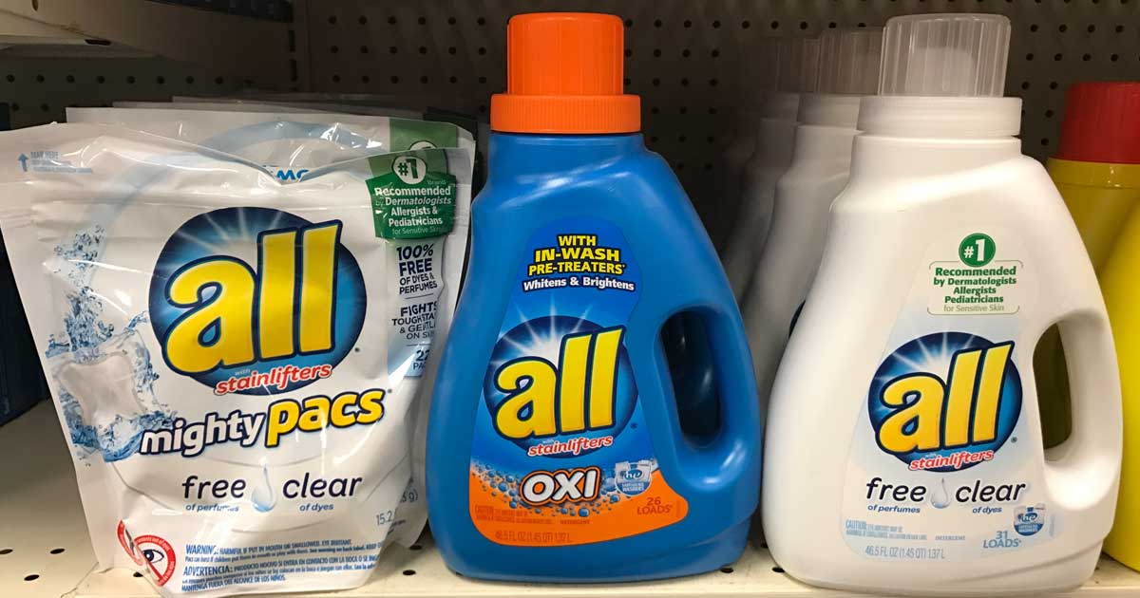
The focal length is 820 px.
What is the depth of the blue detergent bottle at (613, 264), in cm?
50.0
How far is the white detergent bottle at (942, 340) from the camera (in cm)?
48.9
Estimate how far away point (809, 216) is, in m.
0.58
